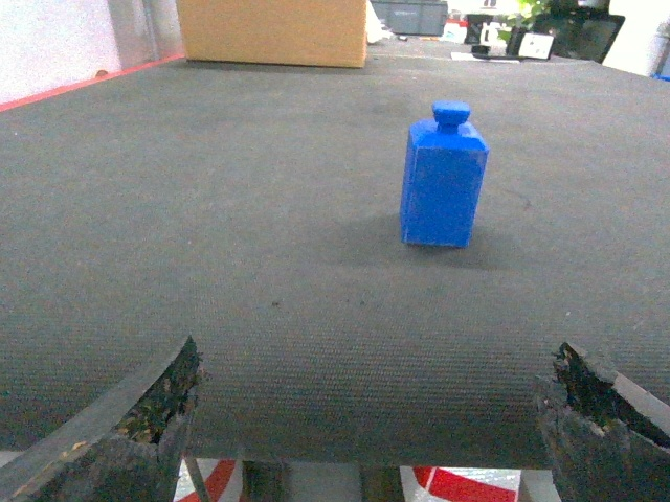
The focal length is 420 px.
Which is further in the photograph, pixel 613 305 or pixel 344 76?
pixel 344 76

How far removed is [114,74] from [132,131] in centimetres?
51.7

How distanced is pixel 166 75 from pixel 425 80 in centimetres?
56.8

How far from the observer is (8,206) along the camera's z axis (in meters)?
0.335

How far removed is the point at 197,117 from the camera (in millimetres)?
595

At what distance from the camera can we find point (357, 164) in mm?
440

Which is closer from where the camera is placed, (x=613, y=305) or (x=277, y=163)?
(x=613, y=305)

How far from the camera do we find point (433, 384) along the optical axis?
0.668 feet

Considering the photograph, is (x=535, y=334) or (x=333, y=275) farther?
(x=333, y=275)

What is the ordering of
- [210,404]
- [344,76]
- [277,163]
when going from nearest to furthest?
[210,404], [277,163], [344,76]

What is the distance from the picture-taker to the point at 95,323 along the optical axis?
8.94 inches

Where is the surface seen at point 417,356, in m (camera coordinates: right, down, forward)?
(0.037, 0.048, 0.216)

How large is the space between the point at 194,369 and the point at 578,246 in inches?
11.56

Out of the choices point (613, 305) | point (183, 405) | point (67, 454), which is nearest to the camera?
point (67, 454)

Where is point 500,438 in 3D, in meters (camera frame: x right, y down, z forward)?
(0.075, 0.086, 0.204)

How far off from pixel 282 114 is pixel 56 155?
0.973 ft

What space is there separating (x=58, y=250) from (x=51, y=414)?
4.96 inches

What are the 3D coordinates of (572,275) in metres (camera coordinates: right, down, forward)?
(0.147, 0.009, 0.273)

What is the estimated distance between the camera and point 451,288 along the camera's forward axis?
0.258 m

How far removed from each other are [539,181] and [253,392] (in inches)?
13.63

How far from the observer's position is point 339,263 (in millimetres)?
277

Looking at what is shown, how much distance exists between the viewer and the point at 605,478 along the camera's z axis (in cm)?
7.8

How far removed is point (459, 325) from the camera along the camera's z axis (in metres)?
0.232
